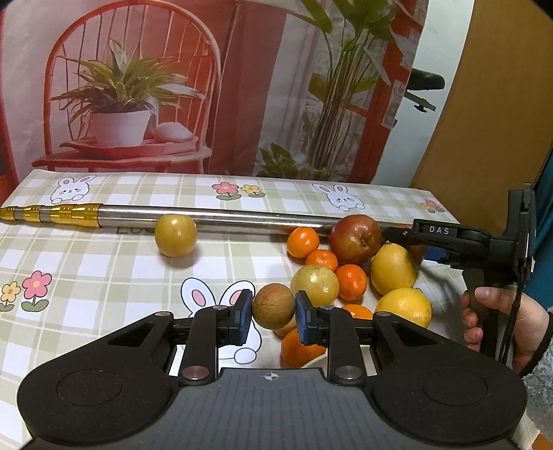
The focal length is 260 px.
The camera is separated from the pale green fruit at pixel (314, 284) by 9.1 inches.
The z-distance from the camera to the printed backdrop at pixel (207, 85) is 19.0 inches.
The vector from the small brown round fruit at pixel (273, 311) to the metal pole at pixel (242, 219) has a length of 7.2 inches.
The depth of the checked tablecloth at pixel (102, 270) is 8.8 inches.
Measured from the camera, the farther of the small brown round fruit at pixel (273, 311) and the metal pole at pixel (242, 219) is the metal pole.
Seen from the camera, pixel (416, 266) lies at a depth of 10.5 inches.
The vector from the checked tablecloth at pixel (102, 270) to the pale green fruit at pixel (314, 284) has a length of 8.5 inches.
